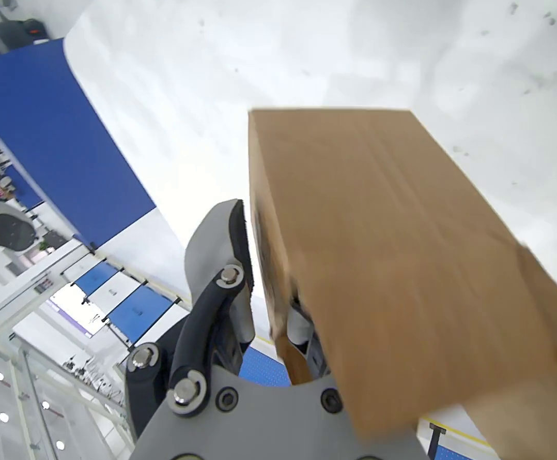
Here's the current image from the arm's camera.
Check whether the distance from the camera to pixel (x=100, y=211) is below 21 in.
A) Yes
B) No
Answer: B
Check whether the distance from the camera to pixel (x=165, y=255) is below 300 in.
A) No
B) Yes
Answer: B
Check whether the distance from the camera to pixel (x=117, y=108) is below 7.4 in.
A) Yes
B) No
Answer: B
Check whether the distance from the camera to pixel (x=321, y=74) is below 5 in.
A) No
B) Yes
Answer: A
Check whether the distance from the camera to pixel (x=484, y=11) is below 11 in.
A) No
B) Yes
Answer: B
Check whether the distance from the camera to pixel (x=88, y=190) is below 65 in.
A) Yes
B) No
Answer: A
